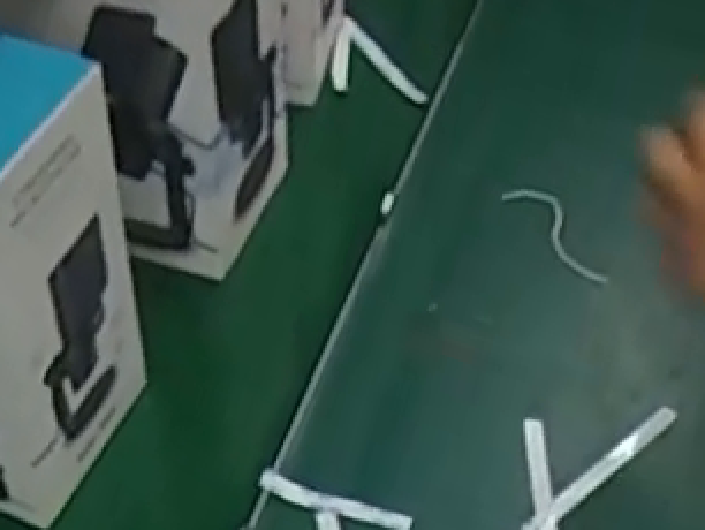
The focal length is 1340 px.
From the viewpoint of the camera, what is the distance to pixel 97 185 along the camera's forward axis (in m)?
0.675

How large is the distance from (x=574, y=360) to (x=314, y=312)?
31.5 cm

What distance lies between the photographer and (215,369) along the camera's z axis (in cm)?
102.0

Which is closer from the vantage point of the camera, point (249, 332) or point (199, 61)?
point (199, 61)

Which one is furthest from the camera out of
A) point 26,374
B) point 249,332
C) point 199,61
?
point 249,332

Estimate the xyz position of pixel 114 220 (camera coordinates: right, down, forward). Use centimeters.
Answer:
(-12.2, -2.3, 69.5)

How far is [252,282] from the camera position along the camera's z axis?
3.351 feet

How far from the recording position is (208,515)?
3.437 ft

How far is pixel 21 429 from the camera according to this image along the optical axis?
26.63 inches

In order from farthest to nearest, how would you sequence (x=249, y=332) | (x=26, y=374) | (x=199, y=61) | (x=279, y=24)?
(x=249, y=332)
(x=279, y=24)
(x=199, y=61)
(x=26, y=374)

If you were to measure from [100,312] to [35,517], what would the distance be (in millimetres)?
119

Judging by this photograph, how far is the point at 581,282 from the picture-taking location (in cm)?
84.2

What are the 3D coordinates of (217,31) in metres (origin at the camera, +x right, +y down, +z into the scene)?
(-0.074, -0.127, 0.754)

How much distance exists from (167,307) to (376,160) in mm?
206

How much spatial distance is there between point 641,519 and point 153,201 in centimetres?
34.6

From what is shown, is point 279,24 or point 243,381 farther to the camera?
point 243,381

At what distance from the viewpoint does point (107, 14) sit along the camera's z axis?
746mm

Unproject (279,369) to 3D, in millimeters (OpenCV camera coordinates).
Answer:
(-58, 84, 1069)

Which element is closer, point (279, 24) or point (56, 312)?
point (56, 312)

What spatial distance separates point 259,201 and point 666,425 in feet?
1.001

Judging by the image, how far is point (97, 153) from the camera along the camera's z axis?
66.0cm

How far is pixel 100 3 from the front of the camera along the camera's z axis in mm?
739

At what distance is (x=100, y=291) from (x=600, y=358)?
29.6 cm
